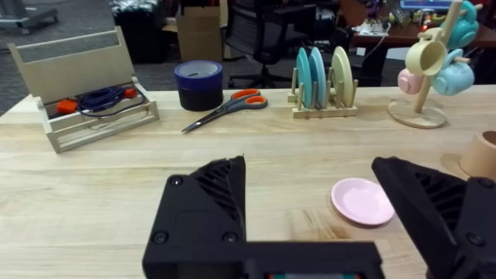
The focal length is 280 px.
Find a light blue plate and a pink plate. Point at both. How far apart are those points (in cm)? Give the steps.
Light blue plate: pixel (302, 59), depth: about 50.2 cm
Pink plate: pixel (359, 197), depth: about 38.1 cm
Gap in the image plane: about 22.8 cm
Depth gap = 50.2 - 38.1 = 12.1 cm
Total distance = sqrt(gap in the image plane^2 + depth gap^2) = sqrt(22.8^2 + 12.1^2) = 25.8 cm
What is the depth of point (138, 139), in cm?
50.1
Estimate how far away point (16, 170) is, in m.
0.44
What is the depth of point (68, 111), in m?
0.50
